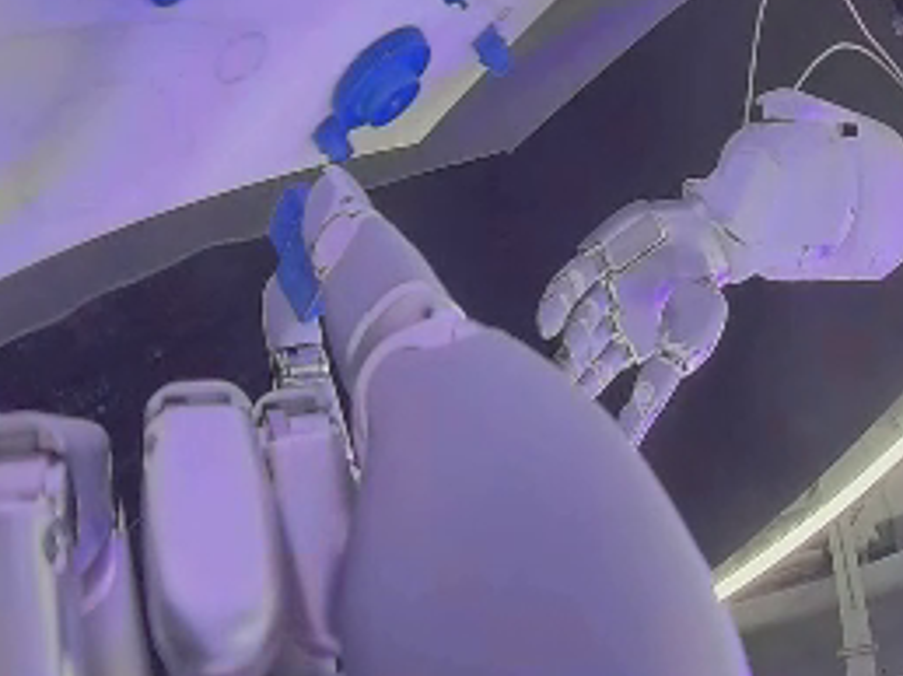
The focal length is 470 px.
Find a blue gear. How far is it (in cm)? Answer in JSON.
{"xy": [379, 78], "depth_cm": 22.3}
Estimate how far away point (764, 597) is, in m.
2.485
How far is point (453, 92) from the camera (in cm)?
36.0
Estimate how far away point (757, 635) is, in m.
2.331
